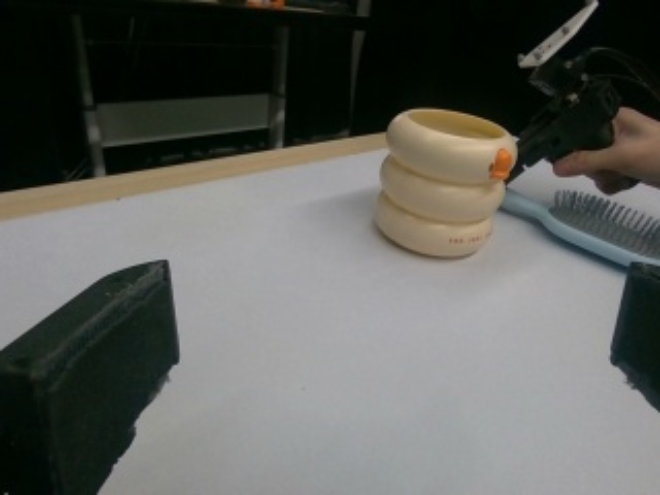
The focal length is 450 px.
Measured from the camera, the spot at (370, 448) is 20.8 cm away.
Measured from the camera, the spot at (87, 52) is 138.9 cm away.
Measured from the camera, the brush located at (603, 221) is 42.5 cm away.
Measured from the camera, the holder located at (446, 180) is 32.2 cm away.
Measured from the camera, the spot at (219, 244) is 34.6 cm away.
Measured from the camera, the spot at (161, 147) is 183.4 cm away.
